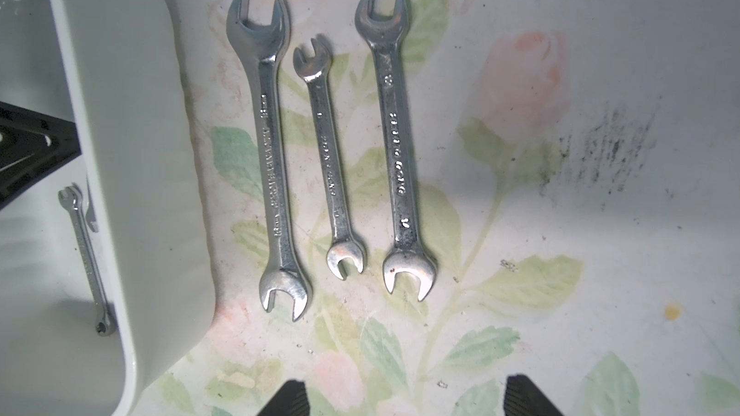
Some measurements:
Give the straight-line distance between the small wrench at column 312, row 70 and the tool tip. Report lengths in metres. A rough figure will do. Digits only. 0.15
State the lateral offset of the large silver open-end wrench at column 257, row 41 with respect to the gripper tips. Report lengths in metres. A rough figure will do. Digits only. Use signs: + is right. -0.08
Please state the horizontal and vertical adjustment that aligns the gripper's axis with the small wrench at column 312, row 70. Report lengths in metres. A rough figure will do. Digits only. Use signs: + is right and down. [-0.05, -0.08]
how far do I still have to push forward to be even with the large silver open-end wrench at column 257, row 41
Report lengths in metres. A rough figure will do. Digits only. 0.13
